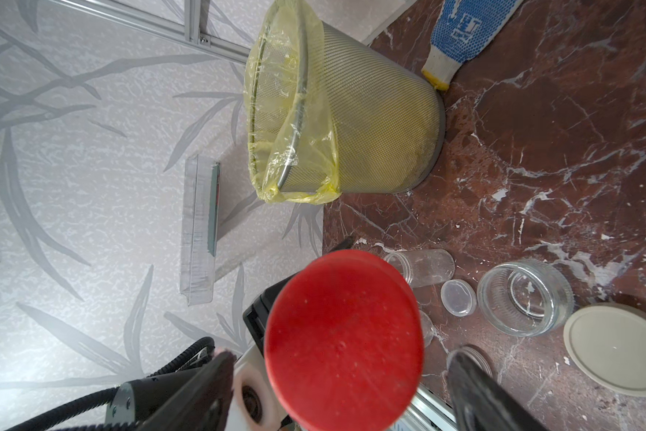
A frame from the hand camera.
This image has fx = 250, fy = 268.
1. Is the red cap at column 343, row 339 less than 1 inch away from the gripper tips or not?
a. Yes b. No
a
